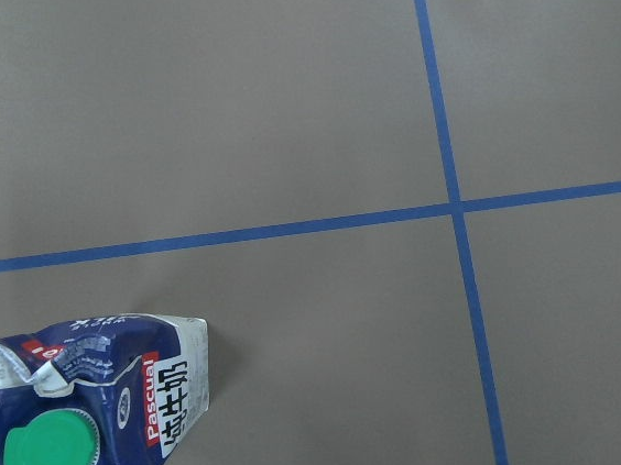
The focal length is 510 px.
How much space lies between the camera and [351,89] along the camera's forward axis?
45.0 cm

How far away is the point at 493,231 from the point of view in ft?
1.44

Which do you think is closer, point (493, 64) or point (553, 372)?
point (553, 372)

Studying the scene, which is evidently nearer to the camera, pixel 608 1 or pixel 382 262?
pixel 382 262

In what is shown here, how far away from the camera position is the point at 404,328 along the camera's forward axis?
42.3 centimetres

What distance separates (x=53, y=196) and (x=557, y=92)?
0.44 meters

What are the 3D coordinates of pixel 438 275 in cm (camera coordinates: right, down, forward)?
(10.7, 3.6, 43.2)

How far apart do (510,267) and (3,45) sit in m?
0.47

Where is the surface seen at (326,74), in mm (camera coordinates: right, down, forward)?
(14, -138, 450)

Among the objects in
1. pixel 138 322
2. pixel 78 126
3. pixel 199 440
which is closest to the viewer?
pixel 138 322

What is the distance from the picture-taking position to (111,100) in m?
0.43

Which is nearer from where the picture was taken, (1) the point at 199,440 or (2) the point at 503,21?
(1) the point at 199,440

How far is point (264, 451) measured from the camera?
15.84 inches

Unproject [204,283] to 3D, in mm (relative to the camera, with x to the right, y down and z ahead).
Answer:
(-87, 42, 418)

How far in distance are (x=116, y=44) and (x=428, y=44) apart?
10.77 inches

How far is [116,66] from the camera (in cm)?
43.9

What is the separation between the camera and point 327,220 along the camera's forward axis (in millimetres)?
432

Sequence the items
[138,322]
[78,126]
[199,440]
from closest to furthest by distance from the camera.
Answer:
[138,322]
[199,440]
[78,126]

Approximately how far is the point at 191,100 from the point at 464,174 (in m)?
0.24

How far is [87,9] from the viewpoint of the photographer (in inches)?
17.52

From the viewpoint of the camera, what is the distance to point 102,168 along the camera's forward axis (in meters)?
0.43

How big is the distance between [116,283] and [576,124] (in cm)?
41.8

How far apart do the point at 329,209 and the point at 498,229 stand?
0.14 meters
